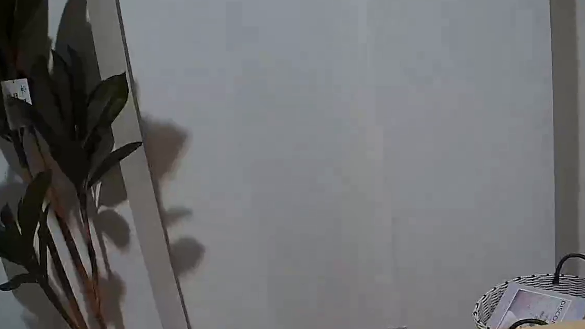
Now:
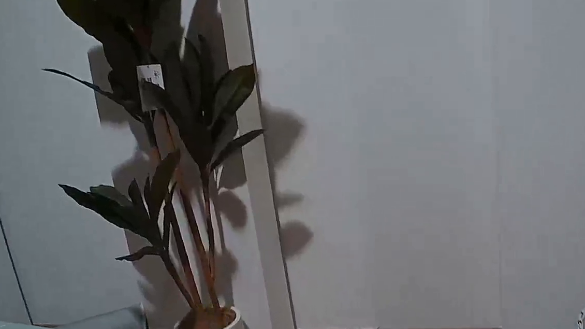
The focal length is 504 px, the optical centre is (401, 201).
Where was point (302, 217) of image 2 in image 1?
[192, 232]
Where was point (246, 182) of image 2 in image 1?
[127, 198]
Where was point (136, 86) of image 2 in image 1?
[2, 103]
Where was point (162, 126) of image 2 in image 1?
[32, 144]
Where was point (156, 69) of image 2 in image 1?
[22, 83]
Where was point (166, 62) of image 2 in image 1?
[34, 77]
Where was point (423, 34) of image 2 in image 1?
[306, 36]
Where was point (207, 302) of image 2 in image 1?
out of view
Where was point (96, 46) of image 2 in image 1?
out of view
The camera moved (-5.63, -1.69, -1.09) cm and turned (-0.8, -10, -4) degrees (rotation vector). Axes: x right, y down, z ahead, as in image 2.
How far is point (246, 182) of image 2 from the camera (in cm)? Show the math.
In image 1: (127, 198)
Lens distortion: too large to triangulate
Depth ≈ 160.2 cm
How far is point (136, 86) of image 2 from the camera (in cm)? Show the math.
In image 1: (2, 103)
Lens distortion: too large to triangulate
Depth ≈ 134.4 cm
